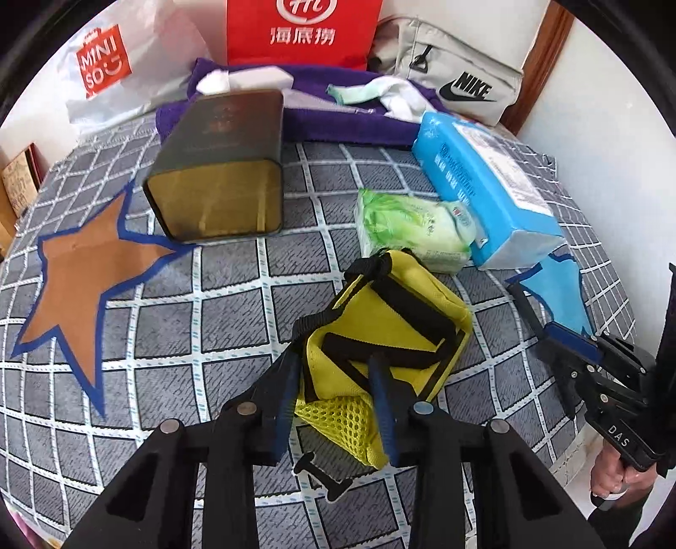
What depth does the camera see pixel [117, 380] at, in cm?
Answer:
10.3 cm from the camera.
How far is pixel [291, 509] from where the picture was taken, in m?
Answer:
I'd estimate 0.094 m.
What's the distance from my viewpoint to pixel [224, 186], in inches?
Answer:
Around 4.8 in.
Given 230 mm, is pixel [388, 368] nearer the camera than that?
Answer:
yes
